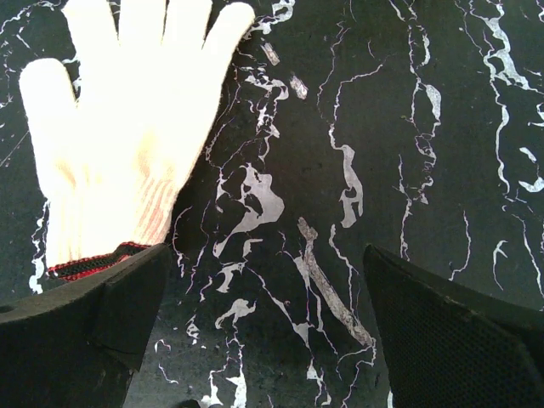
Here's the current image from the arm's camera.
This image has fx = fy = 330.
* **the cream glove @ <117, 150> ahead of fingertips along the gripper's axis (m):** 0.071
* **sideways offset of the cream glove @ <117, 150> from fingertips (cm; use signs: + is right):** -8.9
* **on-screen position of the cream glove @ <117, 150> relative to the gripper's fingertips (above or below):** above
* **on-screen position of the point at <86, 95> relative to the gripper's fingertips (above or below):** above
